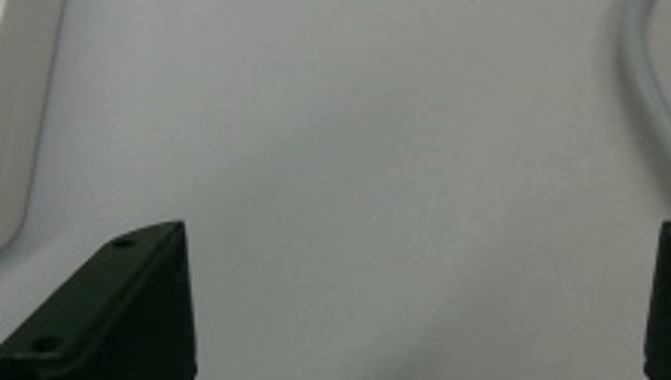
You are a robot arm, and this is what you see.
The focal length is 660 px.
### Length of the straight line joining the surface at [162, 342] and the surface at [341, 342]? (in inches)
~3.0 inches

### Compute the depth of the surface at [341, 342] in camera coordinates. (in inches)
About 6.2 inches from the camera.

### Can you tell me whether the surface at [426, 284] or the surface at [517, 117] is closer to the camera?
the surface at [426, 284]

